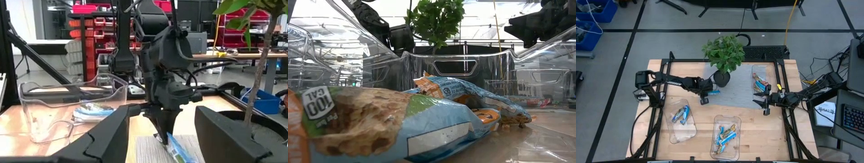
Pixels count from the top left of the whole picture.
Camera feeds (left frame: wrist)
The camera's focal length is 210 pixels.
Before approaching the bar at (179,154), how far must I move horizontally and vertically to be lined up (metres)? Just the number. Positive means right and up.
[+0.060, -0.224]
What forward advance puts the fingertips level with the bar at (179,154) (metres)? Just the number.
0.230
